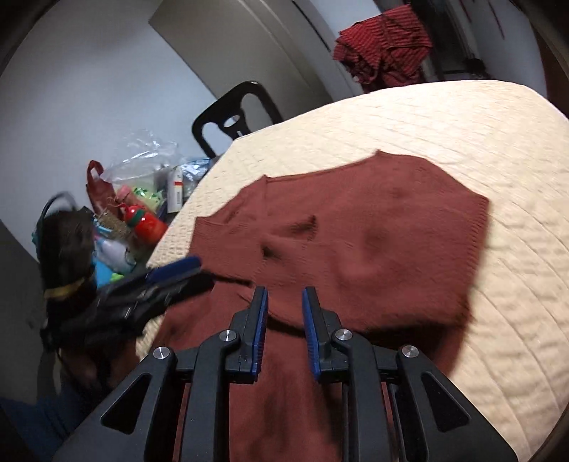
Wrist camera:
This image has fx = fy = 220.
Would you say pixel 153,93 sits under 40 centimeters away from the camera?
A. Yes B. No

B. No

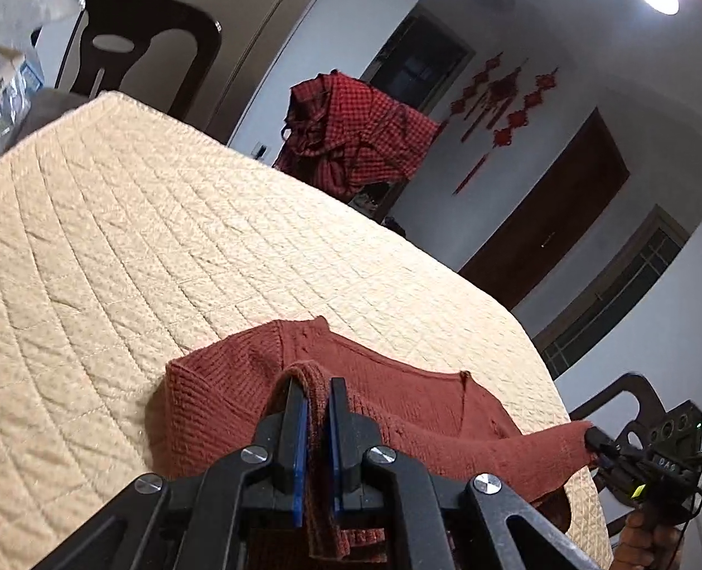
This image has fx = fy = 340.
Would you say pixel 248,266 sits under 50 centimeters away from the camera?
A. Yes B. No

A. Yes

